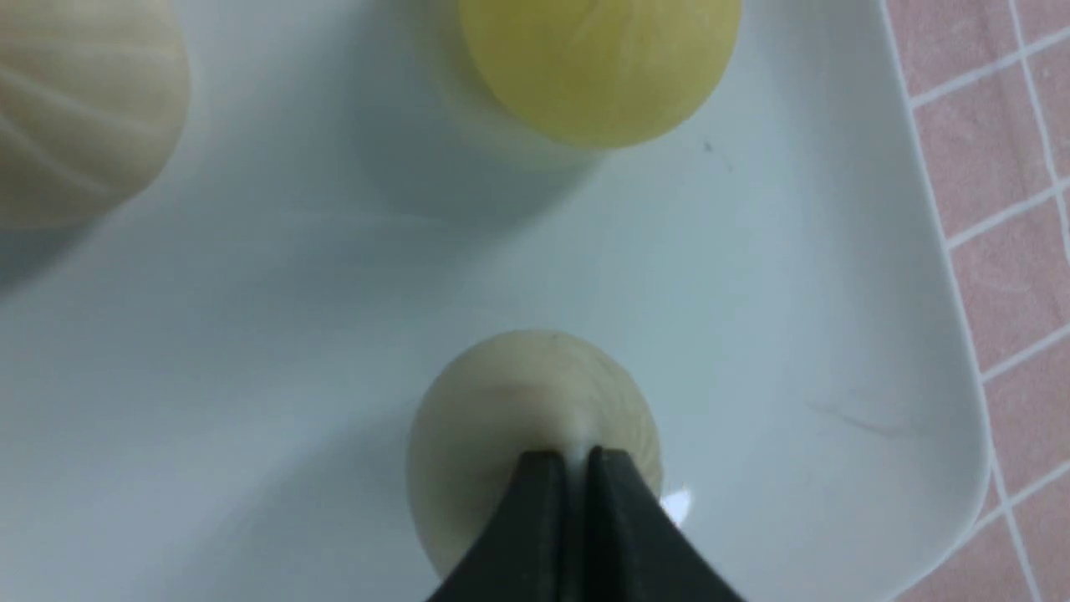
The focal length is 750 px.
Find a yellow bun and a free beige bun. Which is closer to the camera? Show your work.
Yellow bun: pixel (598, 67), depth ≈ 13.4 cm
Free beige bun: pixel (76, 109), depth ≈ 10.4 cm
Comparison: 10.4 < 13.4
Closer: free beige bun
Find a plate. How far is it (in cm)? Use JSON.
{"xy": [836, 351], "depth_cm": 19.5}
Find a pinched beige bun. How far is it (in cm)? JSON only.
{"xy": [535, 393], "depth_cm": 12.3}
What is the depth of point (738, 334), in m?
0.19
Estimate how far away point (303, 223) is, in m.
0.15
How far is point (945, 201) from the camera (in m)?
0.21
